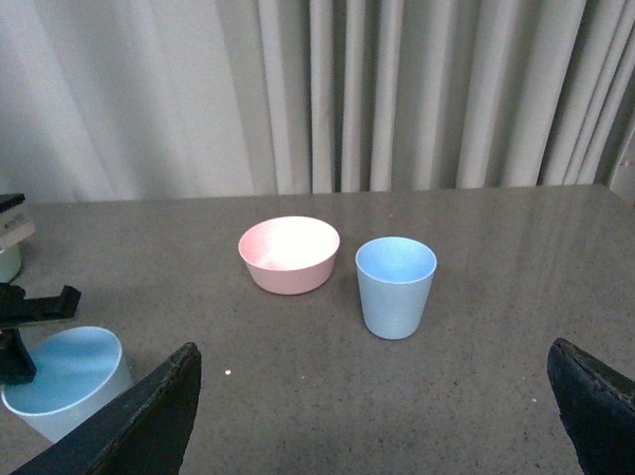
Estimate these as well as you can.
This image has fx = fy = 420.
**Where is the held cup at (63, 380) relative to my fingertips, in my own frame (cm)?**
Left 22.8 cm, down 18.2 cm, forward 16.3 cm

